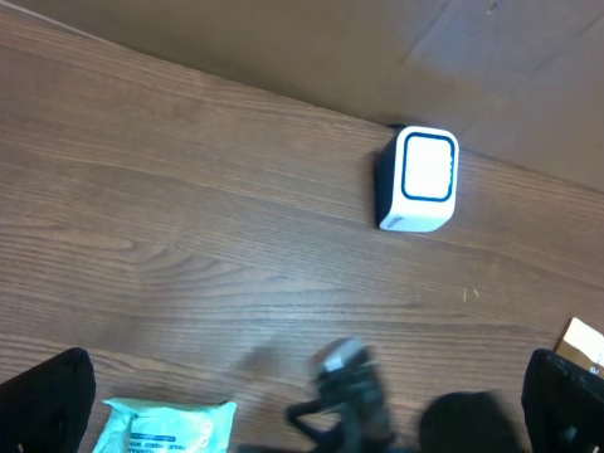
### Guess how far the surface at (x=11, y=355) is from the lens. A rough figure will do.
41 cm

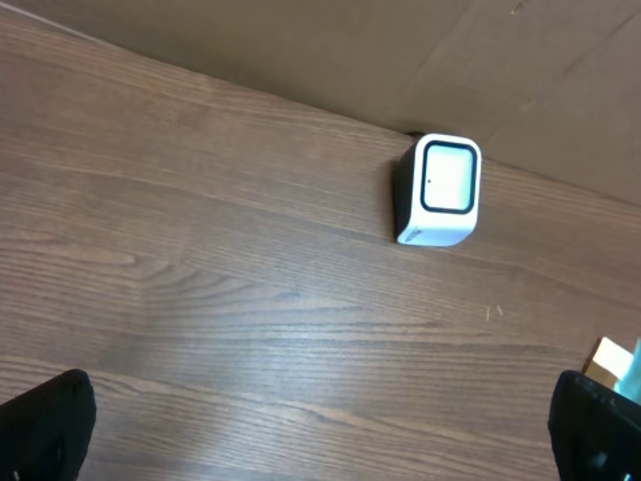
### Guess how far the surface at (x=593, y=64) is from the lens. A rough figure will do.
47 cm

